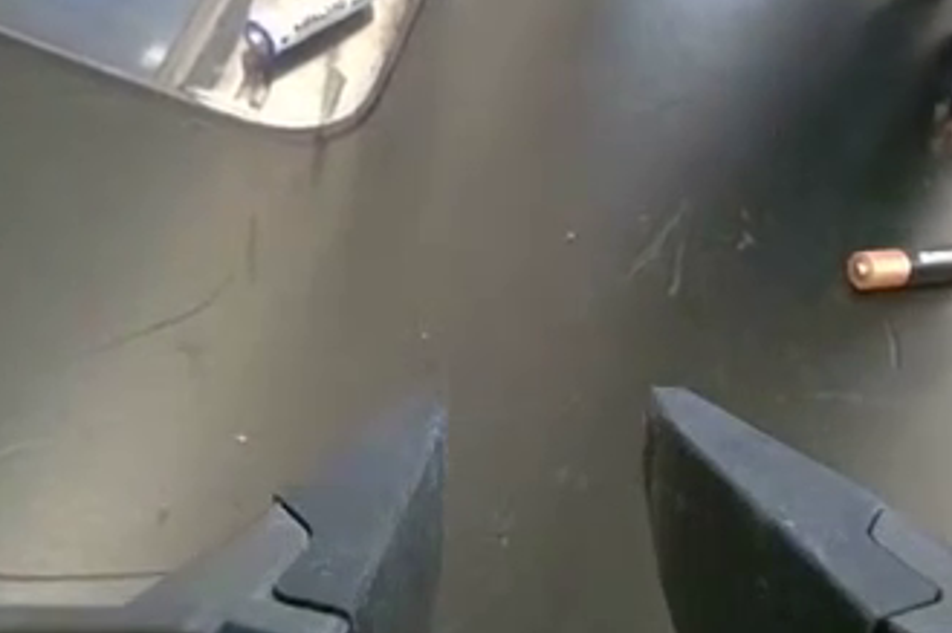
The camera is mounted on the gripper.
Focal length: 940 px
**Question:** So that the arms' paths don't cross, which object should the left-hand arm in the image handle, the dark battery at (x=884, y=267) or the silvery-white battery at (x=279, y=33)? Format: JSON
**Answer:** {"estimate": "the silvery-white battery"}

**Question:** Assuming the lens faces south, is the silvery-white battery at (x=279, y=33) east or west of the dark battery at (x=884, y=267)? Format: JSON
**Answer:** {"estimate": "east"}

